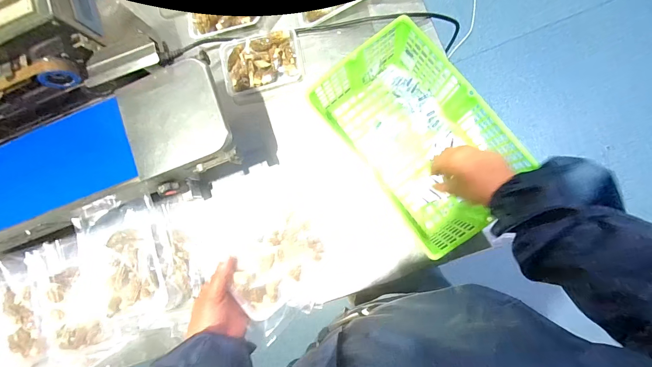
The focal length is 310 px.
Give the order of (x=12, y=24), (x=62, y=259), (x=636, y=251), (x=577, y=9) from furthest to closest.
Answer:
1. (x=577, y=9)
2. (x=62, y=259)
3. (x=12, y=24)
4. (x=636, y=251)

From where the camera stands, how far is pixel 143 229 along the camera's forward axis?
1.878 ft

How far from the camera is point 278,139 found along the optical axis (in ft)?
2.082

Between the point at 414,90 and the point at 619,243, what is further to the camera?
the point at 414,90

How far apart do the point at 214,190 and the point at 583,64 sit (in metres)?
1.585

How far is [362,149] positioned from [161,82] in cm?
36.1

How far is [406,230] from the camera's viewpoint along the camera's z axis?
596mm

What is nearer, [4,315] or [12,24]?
[12,24]

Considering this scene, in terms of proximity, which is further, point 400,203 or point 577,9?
point 577,9

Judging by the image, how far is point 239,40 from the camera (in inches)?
25.87

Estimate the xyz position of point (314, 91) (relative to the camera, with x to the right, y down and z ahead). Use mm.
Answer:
(-20, -157, 522)

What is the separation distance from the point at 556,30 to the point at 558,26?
0.051 ft

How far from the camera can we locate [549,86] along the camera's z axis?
136.7cm

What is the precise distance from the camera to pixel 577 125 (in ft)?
4.272

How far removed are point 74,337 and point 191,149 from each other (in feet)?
1.395

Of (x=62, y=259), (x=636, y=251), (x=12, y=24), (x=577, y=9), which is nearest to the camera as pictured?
(x=636, y=251)

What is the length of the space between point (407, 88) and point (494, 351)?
0.484 metres

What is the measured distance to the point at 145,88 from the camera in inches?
18.95

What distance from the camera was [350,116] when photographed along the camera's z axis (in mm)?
606

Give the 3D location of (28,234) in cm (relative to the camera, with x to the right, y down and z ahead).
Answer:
(-59.7, 10.3, 61.7)

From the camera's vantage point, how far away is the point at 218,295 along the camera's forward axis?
398 millimetres

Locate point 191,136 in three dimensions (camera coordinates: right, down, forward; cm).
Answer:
(-20.6, -7.2, 46.9)

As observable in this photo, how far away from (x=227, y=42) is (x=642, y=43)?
1.601m
